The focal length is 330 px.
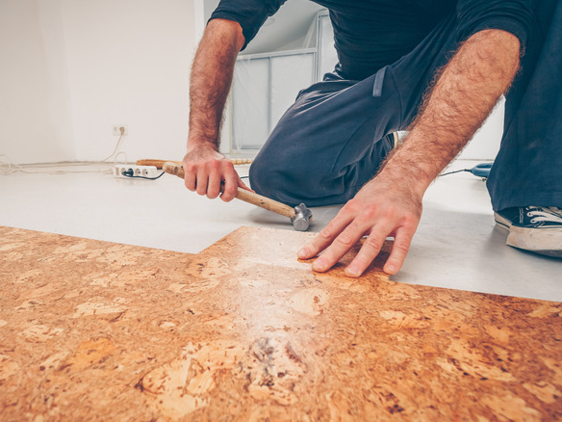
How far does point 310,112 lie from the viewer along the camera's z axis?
4.47 feet

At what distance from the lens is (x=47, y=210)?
4.12 feet

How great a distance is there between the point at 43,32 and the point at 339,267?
424 cm

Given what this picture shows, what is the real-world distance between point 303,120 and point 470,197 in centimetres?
97

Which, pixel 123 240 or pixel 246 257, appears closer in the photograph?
pixel 246 257

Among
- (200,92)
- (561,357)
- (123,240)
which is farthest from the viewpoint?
(200,92)

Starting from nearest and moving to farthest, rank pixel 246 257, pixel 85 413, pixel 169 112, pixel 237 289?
pixel 85 413
pixel 237 289
pixel 246 257
pixel 169 112

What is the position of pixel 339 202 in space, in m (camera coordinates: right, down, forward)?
(0.25, -0.04, 1.52)

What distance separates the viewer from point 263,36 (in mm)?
4309

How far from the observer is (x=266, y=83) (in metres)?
4.32

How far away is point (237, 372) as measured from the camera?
0.39 meters

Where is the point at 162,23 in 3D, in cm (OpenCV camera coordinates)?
(-116, -182, 312)

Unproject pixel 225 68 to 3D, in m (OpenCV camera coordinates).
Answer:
(-0.21, -0.52, 1.20)

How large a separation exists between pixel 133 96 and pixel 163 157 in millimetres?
708

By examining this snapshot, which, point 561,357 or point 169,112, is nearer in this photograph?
point 561,357

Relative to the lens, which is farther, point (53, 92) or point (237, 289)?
point (53, 92)

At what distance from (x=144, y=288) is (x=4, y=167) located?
3.33 m

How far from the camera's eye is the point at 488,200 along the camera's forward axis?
5.50ft

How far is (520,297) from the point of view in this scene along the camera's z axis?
642 mm

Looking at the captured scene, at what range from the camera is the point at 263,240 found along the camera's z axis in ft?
2.94

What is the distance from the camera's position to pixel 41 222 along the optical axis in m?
1.07

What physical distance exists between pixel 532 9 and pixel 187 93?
9.21ft

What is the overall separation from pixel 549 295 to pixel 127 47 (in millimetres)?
3807
